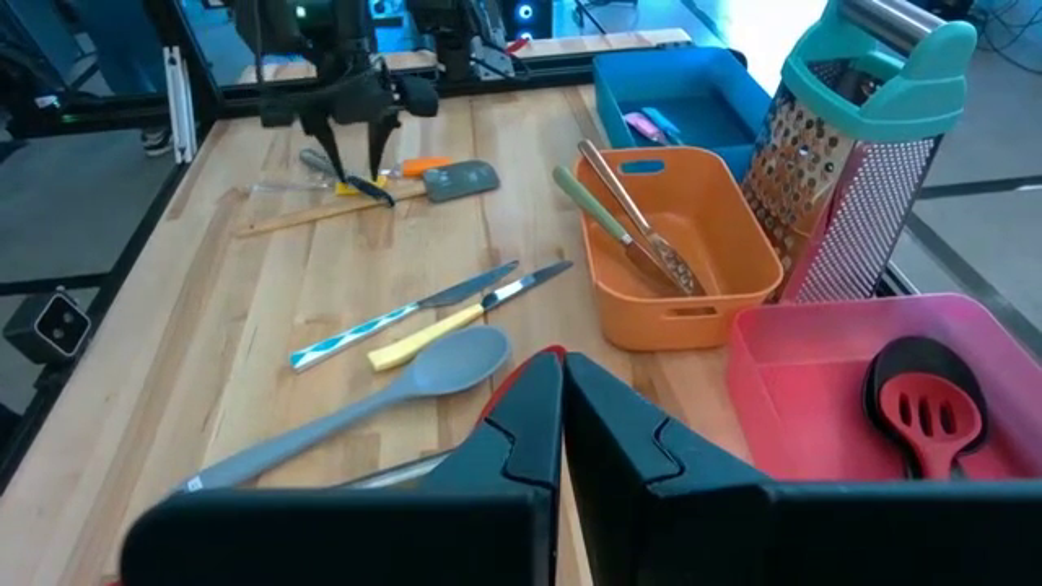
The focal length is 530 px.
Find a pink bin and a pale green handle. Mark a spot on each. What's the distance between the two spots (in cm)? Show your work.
Pink bin: at (805, 347), depth ≈ 42.5 cm
Pale green handle: at (573, 188), depth ≈ 50.1 cm
Difference in the image plane ≈ 22.9 cm
Depth difference = 50.1 − 42.5 = 7.6 cm
Distance = √(difference in the image plane² + depth difference²) = √(22.9² + 7.6²) = 24.1 cm
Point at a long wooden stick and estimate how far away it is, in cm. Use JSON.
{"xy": [355, 202], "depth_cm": 61.2}
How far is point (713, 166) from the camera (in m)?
0.514
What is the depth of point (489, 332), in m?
0.450
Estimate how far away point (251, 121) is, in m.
0.764
